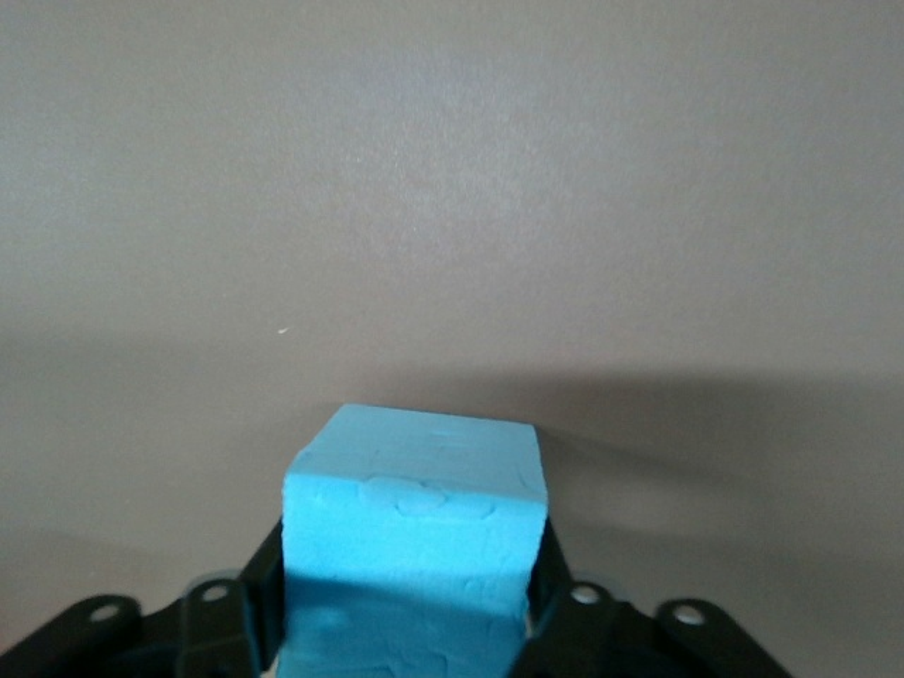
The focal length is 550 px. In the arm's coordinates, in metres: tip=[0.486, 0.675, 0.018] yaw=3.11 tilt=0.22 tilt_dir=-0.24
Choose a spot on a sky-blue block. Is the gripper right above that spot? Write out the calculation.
Sky-blue block: at (415, 509)
Going straight down, the gripper lands at: (419, 540)
Gap right in the picture ≈ 0.009 m
Gap up in the picture ≈ 0.024 m
Picture right, in the arm's axes = (cos(yaw), sin(yaw)) = (cos(3.11), sin(3.11)) = (-1.000, 0.032)
Picture up, in the arm's axes = (-sin(yaw), cos(yaw)) = (-0.032, -1.000)
Move = gap right · picture right + gap up · picture up = 0.009 · (-1.000, 0.032) + 0.024 · (-0.032, -1.000) = (-0.010, -0.024) m
Target = tip + move = (0.486, 0.675) + (-0.010, -0.024) = (0.476, 0.651) m
Distance to move = √((-0.010)² + (-0.024)²) = 0.026 m
Lined up (within 0.02 m)? 0.026 ≥ 0.02, so no
